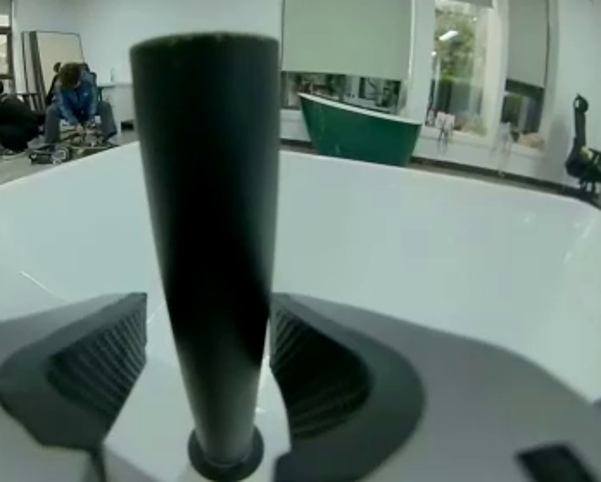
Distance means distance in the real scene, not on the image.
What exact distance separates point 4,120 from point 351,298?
3470 mm

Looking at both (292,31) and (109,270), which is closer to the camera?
(109,270)

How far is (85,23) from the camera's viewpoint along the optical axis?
221.2 cm

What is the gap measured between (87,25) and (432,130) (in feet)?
17.421

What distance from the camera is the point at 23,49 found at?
1.647 meters

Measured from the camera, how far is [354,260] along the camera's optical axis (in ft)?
2.106

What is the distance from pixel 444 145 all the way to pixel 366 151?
1137mm

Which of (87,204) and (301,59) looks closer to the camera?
(87,204)

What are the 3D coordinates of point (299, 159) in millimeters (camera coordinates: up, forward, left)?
(191, 617, -4)

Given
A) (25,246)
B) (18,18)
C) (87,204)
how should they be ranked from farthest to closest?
1. (18,18)
2. (87,204)
3. (25,246)

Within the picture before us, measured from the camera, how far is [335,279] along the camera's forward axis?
675mm

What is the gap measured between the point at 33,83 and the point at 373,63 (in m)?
4.872

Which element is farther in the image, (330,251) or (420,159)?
(420,159)

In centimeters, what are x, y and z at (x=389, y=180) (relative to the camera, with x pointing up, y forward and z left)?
(13.0, 61.4, -20.9)

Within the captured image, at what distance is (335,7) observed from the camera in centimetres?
225.8

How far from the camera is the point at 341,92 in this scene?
2.825m

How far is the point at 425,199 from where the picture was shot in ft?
2.008

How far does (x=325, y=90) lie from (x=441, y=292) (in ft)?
9.411

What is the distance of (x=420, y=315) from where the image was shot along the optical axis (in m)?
0.668

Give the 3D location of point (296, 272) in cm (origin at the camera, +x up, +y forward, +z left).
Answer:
(-7.8, 68.7, 1.0)

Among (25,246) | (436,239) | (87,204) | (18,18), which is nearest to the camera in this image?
(25,246)

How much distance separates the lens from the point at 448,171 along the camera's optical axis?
2864 mm

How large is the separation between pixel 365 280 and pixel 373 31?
117.55 inches
